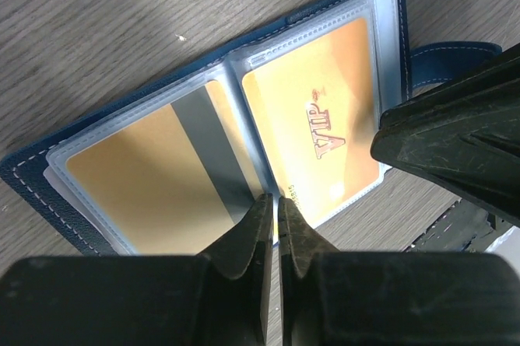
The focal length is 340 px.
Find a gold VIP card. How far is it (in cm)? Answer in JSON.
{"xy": [166, 175], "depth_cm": 11.9}
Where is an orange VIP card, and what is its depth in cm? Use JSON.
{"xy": [307, 89], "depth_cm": 13.2}
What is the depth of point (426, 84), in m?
0.172
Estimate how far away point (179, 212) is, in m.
0.129
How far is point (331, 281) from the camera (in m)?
0.034
